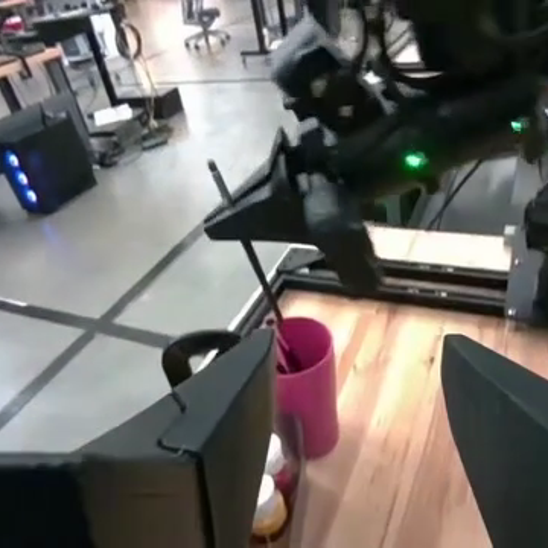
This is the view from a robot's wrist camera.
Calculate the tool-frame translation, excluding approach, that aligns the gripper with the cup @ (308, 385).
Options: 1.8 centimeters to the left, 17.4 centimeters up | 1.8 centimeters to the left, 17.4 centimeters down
1.8 centimeters to the left, 17.4 centimeters down
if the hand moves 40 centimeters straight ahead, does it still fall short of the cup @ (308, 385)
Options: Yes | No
No
